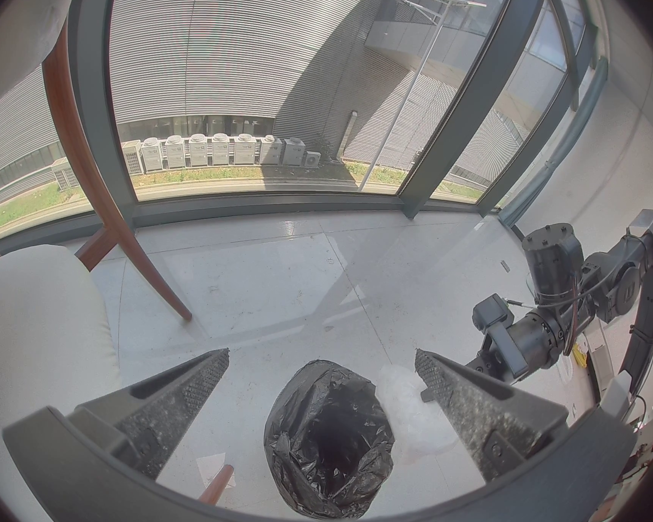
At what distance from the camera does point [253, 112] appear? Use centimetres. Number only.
53.6

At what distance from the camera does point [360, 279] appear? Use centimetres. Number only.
78.0

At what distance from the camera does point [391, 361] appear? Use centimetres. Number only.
61.5

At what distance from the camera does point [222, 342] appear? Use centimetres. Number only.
48.0

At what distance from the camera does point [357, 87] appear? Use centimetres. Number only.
59.0

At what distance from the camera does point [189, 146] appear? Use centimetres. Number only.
52.4

